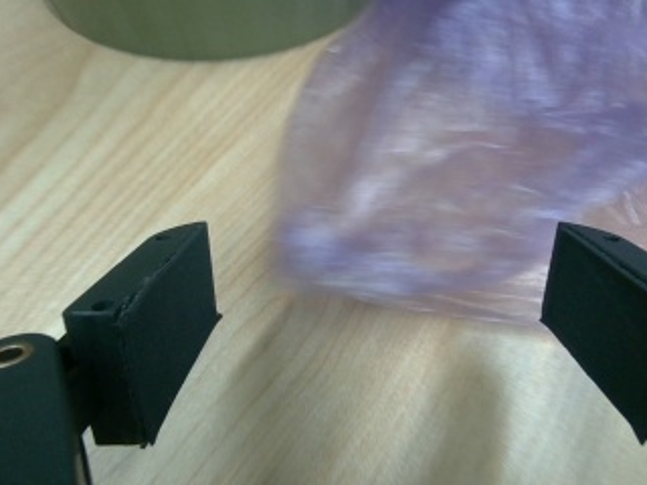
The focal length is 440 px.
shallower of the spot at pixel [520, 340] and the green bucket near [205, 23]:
spot at pixel [520, 340]
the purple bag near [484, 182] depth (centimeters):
14
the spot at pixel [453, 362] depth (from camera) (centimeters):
11
